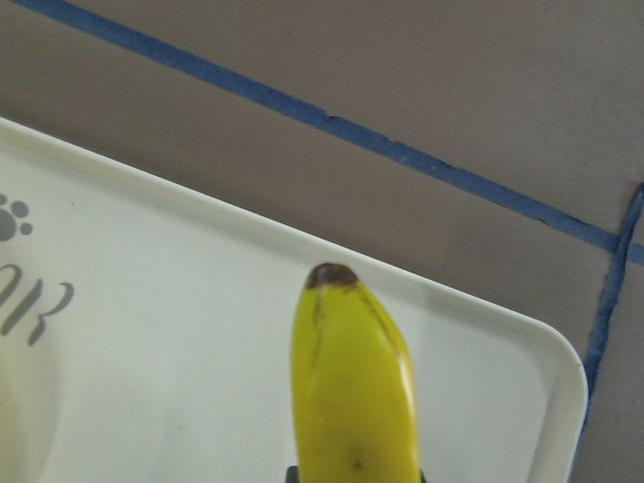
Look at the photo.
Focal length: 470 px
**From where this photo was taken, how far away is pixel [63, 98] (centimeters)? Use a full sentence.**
Pixel [63, 98] has a depth from the camera of 20 centimeters.

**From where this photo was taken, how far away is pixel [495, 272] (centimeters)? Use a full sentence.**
Pixel [495, 272] has a depth from the camera of 23 centimeters.

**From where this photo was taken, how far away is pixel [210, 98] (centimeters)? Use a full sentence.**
Pixel [210, 98] has a depth from the camera of 21 centimeters.

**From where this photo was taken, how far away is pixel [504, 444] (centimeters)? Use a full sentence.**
Pixel [504, 444] has a depth from the camera of 22 centimeters.

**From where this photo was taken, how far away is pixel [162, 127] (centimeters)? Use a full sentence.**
Pixel [162, 127] has a depth from the camera of 21 centimeters.

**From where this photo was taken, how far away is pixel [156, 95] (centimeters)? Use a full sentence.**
Pixel [156, 95] has a depth from the camera of 21 centimeters.

